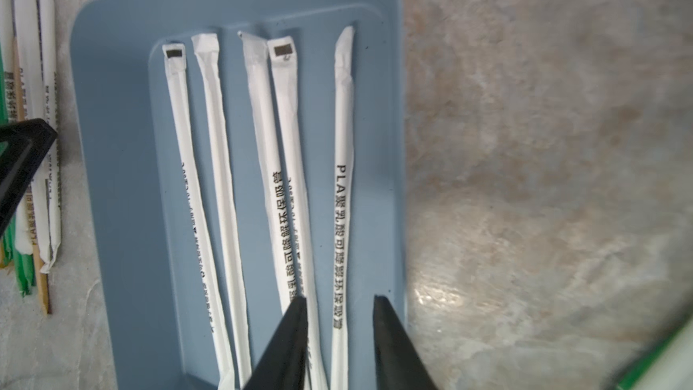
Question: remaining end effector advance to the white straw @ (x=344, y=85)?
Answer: Close to 8.0 centimetres.

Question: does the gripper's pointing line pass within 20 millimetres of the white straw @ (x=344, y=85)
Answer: No

